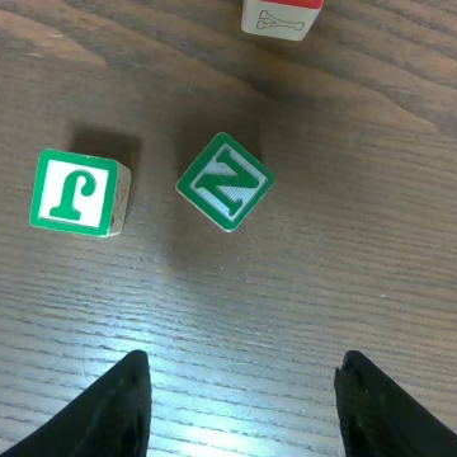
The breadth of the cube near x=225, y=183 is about 3 centimeters.
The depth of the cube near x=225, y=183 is 16 centimeters.
